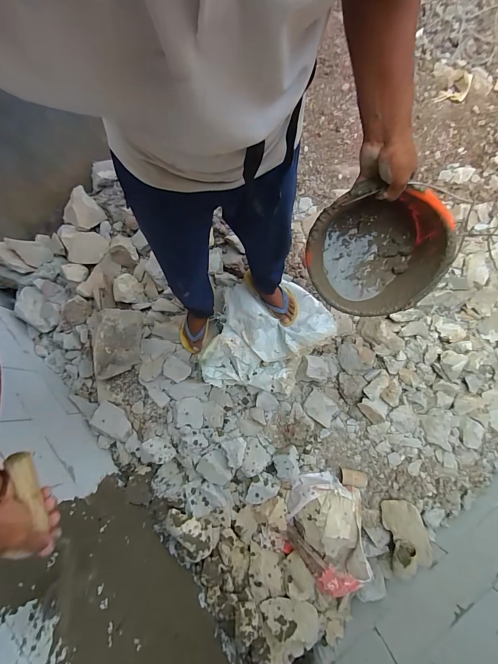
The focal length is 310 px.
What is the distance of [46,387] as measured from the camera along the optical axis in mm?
1289

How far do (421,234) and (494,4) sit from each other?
208.3cm

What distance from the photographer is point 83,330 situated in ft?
4.514

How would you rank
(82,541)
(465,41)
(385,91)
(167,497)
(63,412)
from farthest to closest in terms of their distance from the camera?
(465,41) → (63,412) → (167,497) → (82,541) → (385,91)

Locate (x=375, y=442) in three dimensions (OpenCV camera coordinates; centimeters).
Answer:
(50.9, 44.3, 126.6)

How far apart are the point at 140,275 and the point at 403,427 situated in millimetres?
1291

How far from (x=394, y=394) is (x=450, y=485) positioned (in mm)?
396

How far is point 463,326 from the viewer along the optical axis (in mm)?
1338

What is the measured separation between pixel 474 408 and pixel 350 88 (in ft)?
4.961

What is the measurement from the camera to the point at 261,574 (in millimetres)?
1126

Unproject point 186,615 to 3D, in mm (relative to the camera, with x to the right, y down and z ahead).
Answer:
(-195, 893, 989)

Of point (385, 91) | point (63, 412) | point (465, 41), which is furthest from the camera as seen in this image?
point (465, 41)

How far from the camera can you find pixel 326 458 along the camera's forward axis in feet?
4.199

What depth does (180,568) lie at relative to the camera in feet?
3.706

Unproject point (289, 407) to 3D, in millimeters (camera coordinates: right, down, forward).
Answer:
(169, 313, 1302)

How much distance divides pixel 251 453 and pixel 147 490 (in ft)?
1.352

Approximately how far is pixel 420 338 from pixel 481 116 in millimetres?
1195

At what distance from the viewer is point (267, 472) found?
121.8 centimetres

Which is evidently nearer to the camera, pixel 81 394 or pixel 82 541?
pixel 82 541

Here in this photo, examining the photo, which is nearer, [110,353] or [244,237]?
[244,237]

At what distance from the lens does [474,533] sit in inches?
42.72

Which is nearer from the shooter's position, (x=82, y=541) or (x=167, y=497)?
(x=82, y=541)

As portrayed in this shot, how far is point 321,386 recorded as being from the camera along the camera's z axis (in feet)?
4.352
